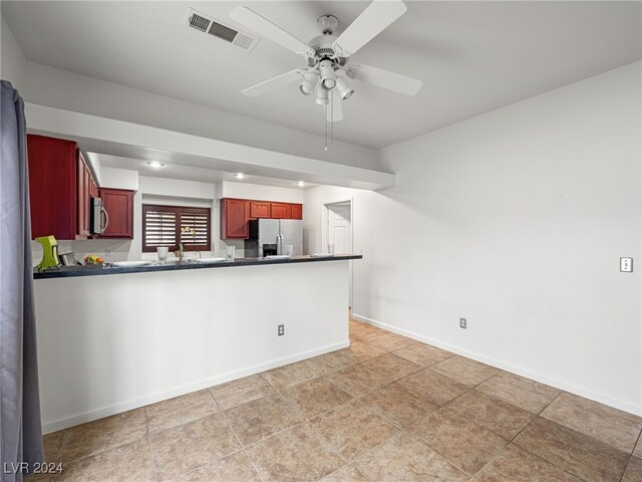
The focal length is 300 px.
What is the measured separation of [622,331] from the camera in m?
2.38

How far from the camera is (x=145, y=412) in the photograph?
7.61ft

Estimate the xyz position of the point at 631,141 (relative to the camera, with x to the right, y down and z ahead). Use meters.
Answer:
(2.44, -0.79, 2.33)

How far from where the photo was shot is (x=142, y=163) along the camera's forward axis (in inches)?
169

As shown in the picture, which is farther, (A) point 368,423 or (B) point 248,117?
(B) point 248,117

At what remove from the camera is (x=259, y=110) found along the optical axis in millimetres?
3125

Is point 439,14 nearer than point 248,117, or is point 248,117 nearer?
point 439,14

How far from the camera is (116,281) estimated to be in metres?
2.31

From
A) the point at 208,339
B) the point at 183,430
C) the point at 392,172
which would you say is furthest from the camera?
the point at 392,172

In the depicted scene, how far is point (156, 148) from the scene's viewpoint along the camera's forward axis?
99.7 inches

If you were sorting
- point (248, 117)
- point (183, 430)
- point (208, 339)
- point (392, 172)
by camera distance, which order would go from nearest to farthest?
point (183, 430)
point (208, 339)
point (248, 117)
point (392, 172)

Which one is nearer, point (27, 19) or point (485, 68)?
point (27, 19)

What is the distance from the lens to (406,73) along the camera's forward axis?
245 centimetres

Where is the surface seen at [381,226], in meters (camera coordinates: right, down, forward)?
(0.92, -0.22, 4.47)

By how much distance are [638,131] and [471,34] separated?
1580 millimetres

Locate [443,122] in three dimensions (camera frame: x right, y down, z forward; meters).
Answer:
(1.44, -1.39, 3.46)

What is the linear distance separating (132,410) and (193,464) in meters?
0.92

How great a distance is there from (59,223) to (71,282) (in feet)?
1.46

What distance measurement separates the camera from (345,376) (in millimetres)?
2912

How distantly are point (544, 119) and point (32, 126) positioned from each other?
4175mm

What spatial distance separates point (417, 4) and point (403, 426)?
273 centimetres

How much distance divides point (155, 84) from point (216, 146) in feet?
2.24

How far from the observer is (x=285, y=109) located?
310cm
